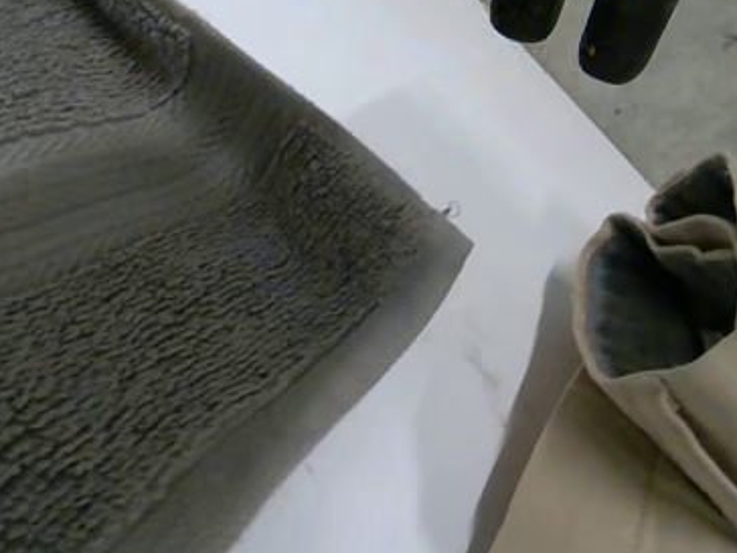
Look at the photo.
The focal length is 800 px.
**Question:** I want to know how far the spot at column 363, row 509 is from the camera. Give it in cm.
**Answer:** About 21.5 centimeters.

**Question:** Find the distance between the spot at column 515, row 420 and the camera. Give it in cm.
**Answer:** Depth: 29.0 centimeters.

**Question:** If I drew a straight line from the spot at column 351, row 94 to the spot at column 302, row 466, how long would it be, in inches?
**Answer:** I'd say 7.7 inches.

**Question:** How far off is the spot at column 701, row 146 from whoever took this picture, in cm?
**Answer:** The depth is 60.9 centimeters.

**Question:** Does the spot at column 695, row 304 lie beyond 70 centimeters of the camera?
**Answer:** No.

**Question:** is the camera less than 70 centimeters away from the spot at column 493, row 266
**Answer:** Yes.

